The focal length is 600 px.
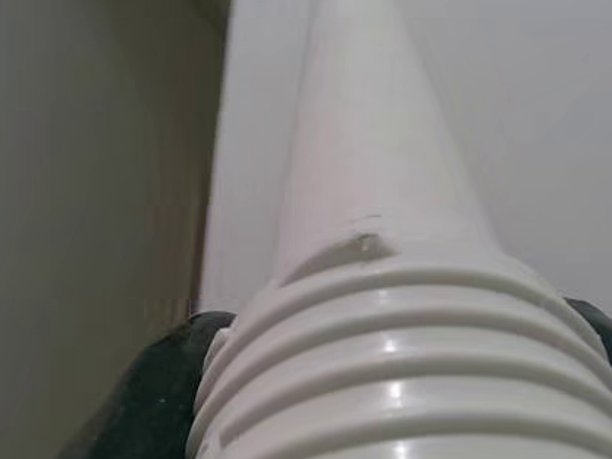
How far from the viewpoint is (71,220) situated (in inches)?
31.98

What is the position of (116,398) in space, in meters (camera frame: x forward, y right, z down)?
(0.069, -0.022, 0.020)

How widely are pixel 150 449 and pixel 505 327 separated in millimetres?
39

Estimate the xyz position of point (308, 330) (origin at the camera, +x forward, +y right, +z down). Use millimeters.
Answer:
(57, 0, 10)

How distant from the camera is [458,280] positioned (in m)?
0.061

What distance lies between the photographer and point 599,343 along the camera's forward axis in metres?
0.067

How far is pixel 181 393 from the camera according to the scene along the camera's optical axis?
0.068 meters

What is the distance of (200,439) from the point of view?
2.43 inches

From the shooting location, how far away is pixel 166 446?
62mm

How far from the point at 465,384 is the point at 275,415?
0.018 metres

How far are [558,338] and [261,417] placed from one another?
1.22 inches

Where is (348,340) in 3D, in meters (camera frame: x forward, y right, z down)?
(0.057, 0.004, 0.011)

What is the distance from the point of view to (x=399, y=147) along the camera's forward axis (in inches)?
3.49

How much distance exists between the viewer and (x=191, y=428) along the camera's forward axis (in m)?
0.064

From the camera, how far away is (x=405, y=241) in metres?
0.064
